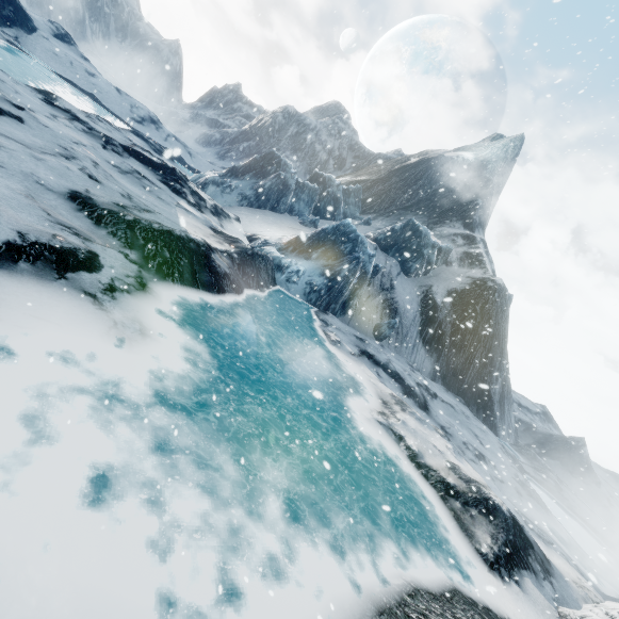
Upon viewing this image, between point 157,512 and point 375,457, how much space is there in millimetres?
6865

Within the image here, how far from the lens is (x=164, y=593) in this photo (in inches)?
152

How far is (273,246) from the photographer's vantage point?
77.1 ft

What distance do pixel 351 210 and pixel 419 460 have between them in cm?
3524

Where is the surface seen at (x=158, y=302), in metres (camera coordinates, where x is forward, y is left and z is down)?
(8.91, 3.90, -0.21)

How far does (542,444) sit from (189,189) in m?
38.8

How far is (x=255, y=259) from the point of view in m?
16.8

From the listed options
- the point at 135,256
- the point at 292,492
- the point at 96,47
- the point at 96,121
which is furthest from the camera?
the point at 96,47

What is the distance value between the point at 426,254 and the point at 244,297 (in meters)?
21.9

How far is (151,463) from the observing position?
515cm

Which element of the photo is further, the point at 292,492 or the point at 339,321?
the point at 339,321

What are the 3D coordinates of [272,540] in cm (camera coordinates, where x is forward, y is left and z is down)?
(539, 57, 358)

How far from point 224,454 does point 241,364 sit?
346 cm

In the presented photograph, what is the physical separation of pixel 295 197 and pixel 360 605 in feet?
114

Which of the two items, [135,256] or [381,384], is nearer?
[135,256]

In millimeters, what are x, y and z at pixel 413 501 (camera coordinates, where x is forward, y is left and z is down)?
(9411, -2873, 5233)

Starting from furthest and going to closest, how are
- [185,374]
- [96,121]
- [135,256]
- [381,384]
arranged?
[96,121] > [381,384] > [135,256] > [185,374]

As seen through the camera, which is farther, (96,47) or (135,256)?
(96,47)

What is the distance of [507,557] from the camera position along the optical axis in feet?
29.9

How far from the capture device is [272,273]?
735 inches

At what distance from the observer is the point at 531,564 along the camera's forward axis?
9.61m

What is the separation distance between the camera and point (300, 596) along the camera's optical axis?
4860 millimetres

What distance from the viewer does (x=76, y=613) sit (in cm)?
328
